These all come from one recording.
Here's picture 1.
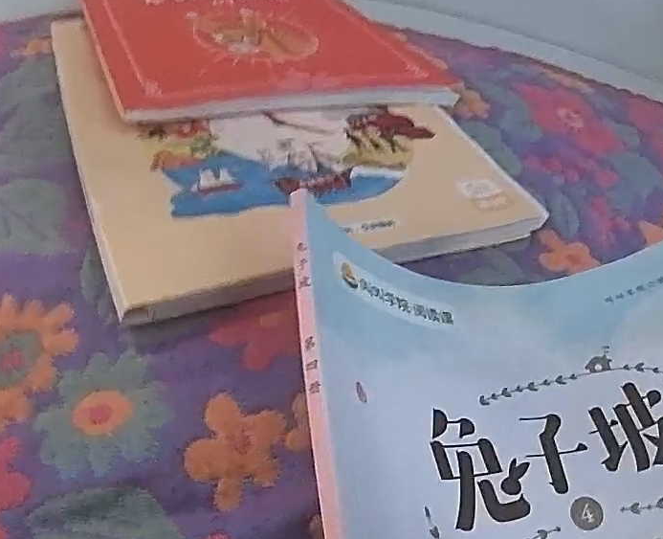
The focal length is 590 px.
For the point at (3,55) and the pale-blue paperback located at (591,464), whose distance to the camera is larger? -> The point at (3,55), it's more distant.
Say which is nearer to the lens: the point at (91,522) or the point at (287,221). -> The point at (91,522), it seems.
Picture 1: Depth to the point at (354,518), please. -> I'd estimate 11.9 centimeters.
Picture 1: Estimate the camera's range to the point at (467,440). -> 14.9 centimeters.
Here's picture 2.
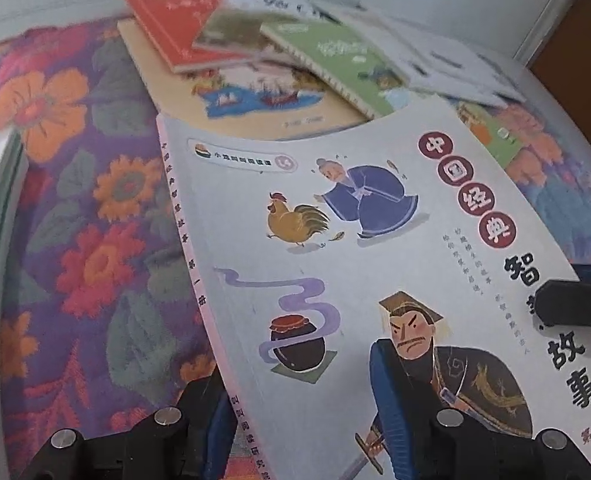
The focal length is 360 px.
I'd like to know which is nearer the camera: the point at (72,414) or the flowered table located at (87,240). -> The point at (72,414) is nearer.
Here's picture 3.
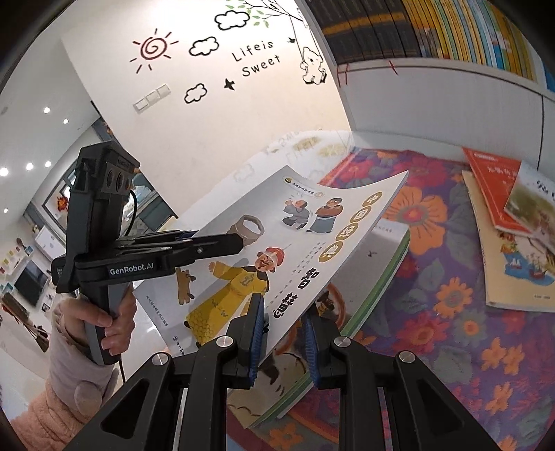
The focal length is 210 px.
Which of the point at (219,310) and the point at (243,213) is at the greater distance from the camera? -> It's the point at (243,213).
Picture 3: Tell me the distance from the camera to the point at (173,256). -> Looks like 13.4 centimeters.
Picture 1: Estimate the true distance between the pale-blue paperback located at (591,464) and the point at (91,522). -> It's about 13.7 centimeters.
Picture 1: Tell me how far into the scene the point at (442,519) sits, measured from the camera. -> 13.2 centimeters.
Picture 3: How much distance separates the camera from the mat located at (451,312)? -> Roughly 14.4 centimeters.
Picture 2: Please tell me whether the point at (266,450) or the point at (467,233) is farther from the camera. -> That's the point at (467,233).
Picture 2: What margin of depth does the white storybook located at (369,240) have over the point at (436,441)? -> It's 8.7 centimeters deeper.
